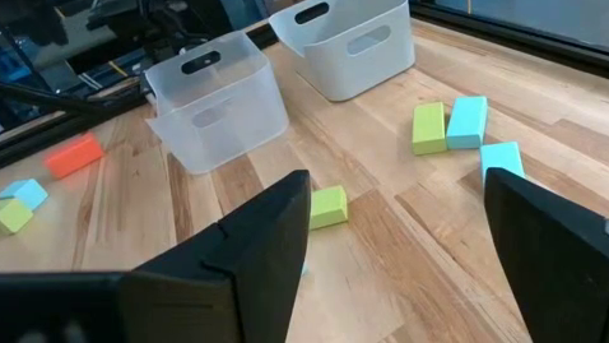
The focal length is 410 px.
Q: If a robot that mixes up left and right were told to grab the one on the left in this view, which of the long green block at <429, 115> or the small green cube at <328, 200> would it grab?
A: the long green block
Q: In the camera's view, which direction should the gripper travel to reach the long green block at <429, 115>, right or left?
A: right
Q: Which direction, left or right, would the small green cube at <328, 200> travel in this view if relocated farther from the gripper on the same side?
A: left
